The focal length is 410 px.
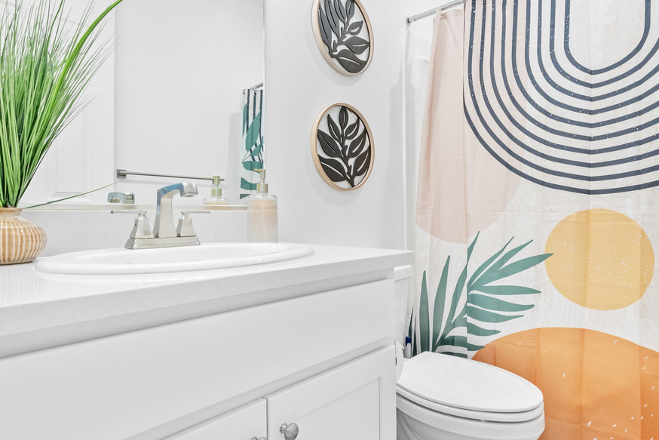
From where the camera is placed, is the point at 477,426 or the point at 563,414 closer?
the point at 477,426

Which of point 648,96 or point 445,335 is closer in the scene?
point 648,96

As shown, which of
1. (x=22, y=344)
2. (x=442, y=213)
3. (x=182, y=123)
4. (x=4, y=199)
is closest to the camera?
(x=22, y=344)

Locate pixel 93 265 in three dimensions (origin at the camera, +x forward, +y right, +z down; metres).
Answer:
(0.61, -0.34, 0.07)

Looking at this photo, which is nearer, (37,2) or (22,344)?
(22,344)

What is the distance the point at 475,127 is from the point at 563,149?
31 cm

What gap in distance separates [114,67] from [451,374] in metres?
1.27

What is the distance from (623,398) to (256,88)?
144 centimetres

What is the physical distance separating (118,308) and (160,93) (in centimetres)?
65

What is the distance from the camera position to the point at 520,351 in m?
1.41

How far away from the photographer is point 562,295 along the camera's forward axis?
1326mm

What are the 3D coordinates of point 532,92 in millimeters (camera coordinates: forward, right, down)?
(1379, 701, -438)

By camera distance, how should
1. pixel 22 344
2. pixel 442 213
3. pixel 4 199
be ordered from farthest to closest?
pixel 442 213 > pixel 4 199 > pixel 22 344

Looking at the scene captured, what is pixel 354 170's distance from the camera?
1.50 metres

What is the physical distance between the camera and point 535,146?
1.37m

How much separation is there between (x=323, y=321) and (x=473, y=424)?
0.64 metres

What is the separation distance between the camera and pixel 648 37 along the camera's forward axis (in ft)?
3.87

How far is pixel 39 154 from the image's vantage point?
2.61 ft

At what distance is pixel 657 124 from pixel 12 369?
5.04 ft

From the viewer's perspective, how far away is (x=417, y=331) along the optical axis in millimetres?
1661

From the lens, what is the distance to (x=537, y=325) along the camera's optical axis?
1.37 meters

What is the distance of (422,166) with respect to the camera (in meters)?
1.61

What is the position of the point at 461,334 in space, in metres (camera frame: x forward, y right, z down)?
(1.54, 0.50, 0.44)
